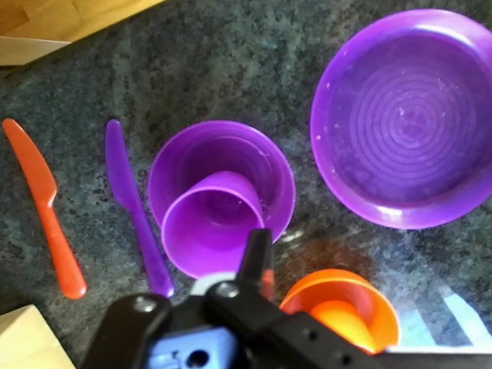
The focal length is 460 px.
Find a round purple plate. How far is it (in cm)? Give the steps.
Location: (415, 119)
Opposite edges: (371, 25), (465, 213)
Span in pixels = sqrt((465 - 371)^2 + (213 - 25)^2) = 210 px
Real span: about 18.6 cm
Distance from the camera = focal length * real span / span in pixels = 460 * 18.6 / 210 = 40.7 cm
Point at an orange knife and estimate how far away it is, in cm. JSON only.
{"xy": [44, 186], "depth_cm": 41.5}
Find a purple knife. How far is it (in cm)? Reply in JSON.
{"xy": [124, 186], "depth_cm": 41.7}
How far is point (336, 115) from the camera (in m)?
0.408
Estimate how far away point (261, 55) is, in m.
0.394
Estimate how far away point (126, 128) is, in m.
0.406
